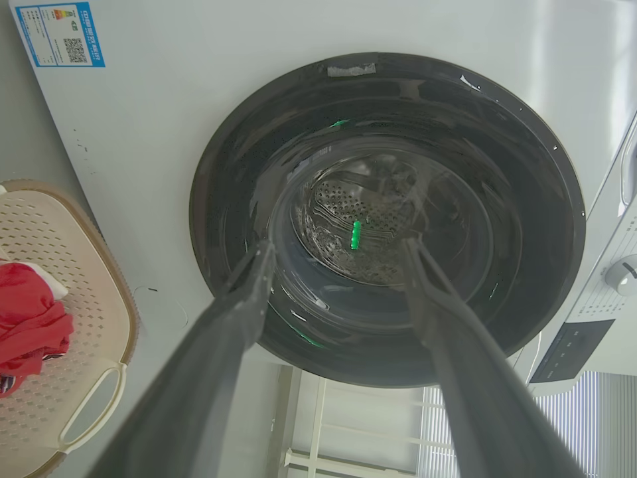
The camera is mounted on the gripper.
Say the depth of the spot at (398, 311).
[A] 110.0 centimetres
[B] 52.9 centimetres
[B]
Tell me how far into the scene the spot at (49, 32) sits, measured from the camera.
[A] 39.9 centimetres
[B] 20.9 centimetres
[A]
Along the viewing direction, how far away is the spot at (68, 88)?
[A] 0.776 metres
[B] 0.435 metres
[B]
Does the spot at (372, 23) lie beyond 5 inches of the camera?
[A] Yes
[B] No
[A]
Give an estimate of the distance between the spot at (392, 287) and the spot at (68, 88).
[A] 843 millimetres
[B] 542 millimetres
[B]
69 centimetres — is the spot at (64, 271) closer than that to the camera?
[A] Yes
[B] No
[A]
